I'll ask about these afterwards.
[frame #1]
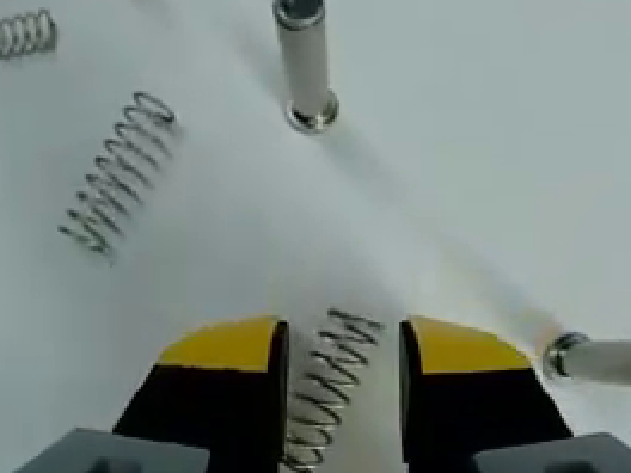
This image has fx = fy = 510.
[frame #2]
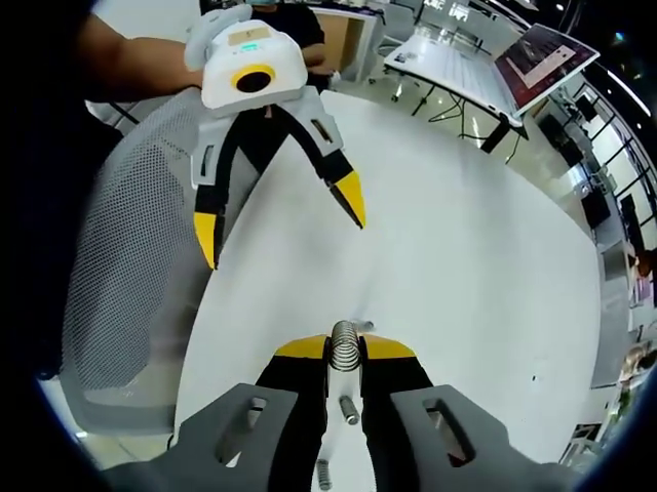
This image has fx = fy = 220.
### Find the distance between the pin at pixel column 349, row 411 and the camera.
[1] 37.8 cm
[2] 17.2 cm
2

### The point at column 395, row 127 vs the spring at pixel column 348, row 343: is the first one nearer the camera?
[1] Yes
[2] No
2

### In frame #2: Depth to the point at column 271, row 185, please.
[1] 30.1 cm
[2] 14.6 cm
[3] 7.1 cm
1

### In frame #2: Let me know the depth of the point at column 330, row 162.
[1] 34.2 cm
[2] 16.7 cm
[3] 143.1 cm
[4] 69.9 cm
2

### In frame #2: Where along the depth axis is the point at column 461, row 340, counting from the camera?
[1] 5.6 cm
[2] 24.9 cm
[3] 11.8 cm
2

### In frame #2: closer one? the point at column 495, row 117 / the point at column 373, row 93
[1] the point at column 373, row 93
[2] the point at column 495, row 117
2

